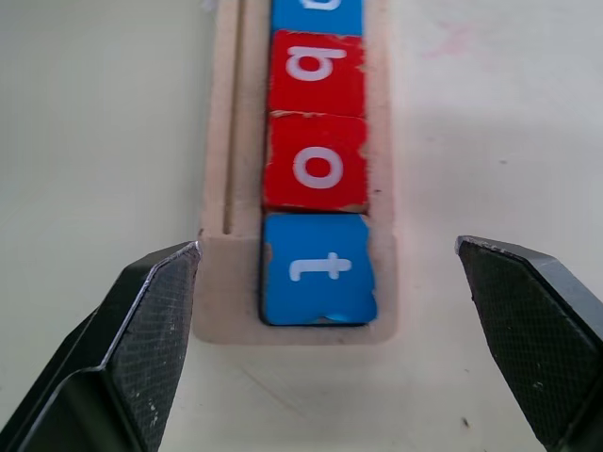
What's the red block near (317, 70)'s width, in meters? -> approximately 0.030 m
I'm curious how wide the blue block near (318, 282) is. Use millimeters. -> approximately 30 mm
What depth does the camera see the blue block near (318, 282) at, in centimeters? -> approximately 10.3 cm
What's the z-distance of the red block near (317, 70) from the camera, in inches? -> approximately 4.7 in
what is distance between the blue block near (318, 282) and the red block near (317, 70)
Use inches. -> approximately 2.7 in
